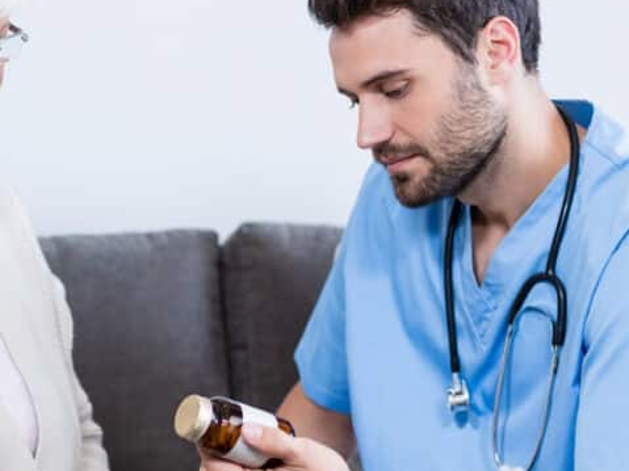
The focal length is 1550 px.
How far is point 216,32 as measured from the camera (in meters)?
2.53

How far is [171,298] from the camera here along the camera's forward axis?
2.28 m

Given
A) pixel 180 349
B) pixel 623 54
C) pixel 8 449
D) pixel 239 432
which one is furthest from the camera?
pixel 623 54

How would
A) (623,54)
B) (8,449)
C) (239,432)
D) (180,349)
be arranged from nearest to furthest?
(239,432)
(8,449)
(180,349)
(623,54)

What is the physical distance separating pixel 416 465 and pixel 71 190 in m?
0.93

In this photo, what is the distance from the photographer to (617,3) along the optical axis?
2.70 m

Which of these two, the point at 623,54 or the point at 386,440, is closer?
the point at 386,440

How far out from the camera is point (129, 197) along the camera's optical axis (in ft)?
8.25

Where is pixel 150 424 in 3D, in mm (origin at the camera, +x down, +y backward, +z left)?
(273, -2227, 237)

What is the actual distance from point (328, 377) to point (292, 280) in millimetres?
408

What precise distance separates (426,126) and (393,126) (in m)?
0.04

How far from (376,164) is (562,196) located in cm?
27

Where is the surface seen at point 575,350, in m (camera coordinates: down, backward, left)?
(0.12, -1.66, -0.27)

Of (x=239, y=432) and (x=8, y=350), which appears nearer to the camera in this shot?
(x=239, y=432)

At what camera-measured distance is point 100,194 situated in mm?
2500

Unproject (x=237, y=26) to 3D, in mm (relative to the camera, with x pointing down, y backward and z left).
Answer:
(-340, -2534, 126)

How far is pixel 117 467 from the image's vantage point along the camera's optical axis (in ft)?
7.27

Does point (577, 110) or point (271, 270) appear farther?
point (271, 270)

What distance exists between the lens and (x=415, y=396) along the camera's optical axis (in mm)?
1805

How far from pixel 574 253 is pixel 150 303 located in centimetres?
77

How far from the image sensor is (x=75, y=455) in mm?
1861

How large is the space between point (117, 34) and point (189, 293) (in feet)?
1.52

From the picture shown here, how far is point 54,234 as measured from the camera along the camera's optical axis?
8.13ft
